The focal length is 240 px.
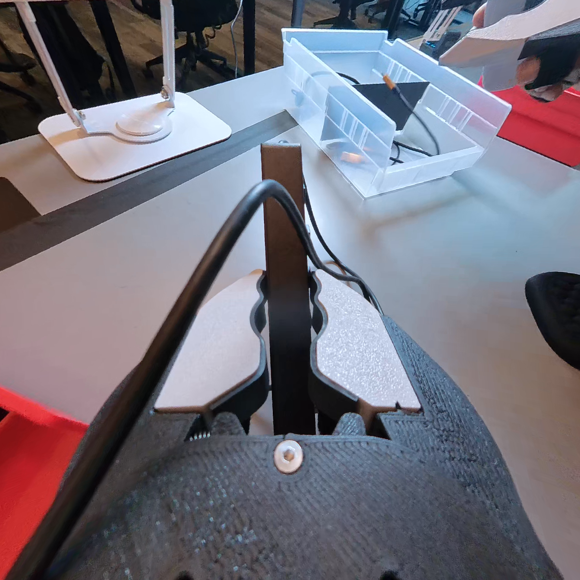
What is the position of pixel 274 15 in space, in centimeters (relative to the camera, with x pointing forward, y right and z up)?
(310.2, -20.2, 349.9)

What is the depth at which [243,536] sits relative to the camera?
0.040m

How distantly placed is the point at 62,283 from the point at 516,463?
42.9 centimetres

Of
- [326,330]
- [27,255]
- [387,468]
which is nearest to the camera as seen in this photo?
[387,468]

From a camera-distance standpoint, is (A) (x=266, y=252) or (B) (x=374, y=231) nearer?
(A) (x=266, y=252)

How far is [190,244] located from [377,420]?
262 mm

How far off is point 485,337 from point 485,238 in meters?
0.161

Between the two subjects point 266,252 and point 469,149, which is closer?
point 266,252

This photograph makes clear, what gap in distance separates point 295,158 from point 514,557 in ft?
0.431

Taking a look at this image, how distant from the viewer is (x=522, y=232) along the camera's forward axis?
1.177ft

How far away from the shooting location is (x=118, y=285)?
236 millimetres

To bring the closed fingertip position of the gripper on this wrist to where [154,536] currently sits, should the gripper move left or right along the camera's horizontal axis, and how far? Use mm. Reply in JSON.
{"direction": "left", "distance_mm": 22}

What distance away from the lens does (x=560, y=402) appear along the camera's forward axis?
232 millimetres

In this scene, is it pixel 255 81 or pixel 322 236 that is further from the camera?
pixel 255 81

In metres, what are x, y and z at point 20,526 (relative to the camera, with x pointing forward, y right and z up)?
(0.146, -0.162, -0.143)

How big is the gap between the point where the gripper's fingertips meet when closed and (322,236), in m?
0.175

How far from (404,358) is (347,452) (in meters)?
0.038

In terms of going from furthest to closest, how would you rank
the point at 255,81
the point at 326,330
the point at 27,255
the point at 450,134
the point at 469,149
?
the point at 255,81
the point at 450,134
the point at 469,149
the point at 27,255
the point at 326,330

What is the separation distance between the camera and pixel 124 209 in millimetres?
285

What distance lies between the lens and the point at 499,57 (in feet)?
0.622

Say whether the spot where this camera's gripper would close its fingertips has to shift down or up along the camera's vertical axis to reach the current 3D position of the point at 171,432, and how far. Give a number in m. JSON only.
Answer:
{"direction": "down", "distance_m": 0.043}

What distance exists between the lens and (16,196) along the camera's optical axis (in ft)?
0.898

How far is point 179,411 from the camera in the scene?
62 millimetres

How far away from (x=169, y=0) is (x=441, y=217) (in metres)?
0.436

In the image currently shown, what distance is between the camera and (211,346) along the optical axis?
80mm

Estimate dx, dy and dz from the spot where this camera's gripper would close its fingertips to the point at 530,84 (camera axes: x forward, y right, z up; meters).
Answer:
(0.057, 0.199, 0.161)

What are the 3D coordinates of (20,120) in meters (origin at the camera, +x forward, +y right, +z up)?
(1.415, -1.568, 0.988)
